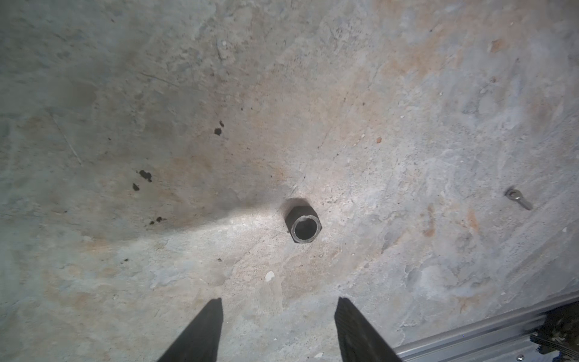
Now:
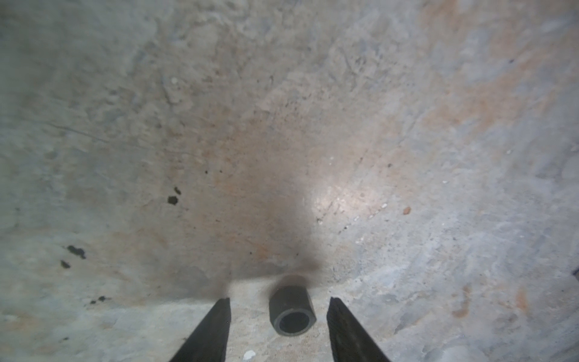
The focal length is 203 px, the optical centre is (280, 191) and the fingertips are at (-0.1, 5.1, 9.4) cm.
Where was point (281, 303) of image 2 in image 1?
[296, 213]
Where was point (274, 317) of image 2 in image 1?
[291, 224]
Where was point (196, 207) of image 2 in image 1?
[234, 137]
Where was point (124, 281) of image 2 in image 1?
[177, 202]
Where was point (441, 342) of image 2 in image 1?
[418, 262]
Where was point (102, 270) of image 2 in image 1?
[162, 192]
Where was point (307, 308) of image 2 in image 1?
[315, 215]
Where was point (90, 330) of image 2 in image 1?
[146, 251]
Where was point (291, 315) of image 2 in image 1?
[303, 221]
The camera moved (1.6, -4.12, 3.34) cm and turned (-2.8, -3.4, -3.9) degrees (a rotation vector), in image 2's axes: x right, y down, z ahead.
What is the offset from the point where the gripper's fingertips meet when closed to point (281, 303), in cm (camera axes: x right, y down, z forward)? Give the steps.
Same point in image 1: (296, 213)
Lens distortion: small
Corrected for the turn = (296, 213) rotated by (2.8, 3.4, 3.9) degrees = (307, 205)
Shift in y = 205 - 303 = -98 px
Pixels from centre = 205 - 191 = 14 px
Depth = (focal length · move down - pixels from centre · move ahead) / shift = (203 · (-4.12) - 14 · 3.34) / (-98) = (-836.36 - 46.76) / (-98) = -883.12 / (-98) = 9.0 cm
Right of the camera ≈ 0.1 cm
Down from the camera ≈ 4.7 cm
From the fingertips = (right, down, depth) - fingertips = (0.1, 4.7, 9.0) - (-0.1, 5.1, 9.4) = (0.2, -0.4, -0.4) cm
Between the fingers? yes
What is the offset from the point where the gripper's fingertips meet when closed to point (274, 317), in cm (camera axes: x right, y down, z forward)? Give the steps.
Same point in image 1: (291, 224)
Lens distortion: small
Corrected for the turn = (291, 224) rotated by (2.8, 3.4, 3.9) degrees = (301, 215)
Shift in y = 215 - 317 = -102 px
Pixels from centre = 215 - 191 = 24 px
Depth = (focal length · move down - pixels from centre · move ahead) / shift = (203 · (-4.12) - 24 · 3.34) / (-102) = (-836.36 - 80.16) / (-102) = -916.52 / (-102) = 9.0 cm
Right of the camera ≈ -0.3 cm
Down from the camera ≈ 5.2 cm
From the fingertips = (right, down, depth) - fingertips = (-0.3, 5.2, 9.0) - (-0.1, 5.1, 9.4) = (-0.2, 0.1, -0.4) cm
Between the fingers? yes
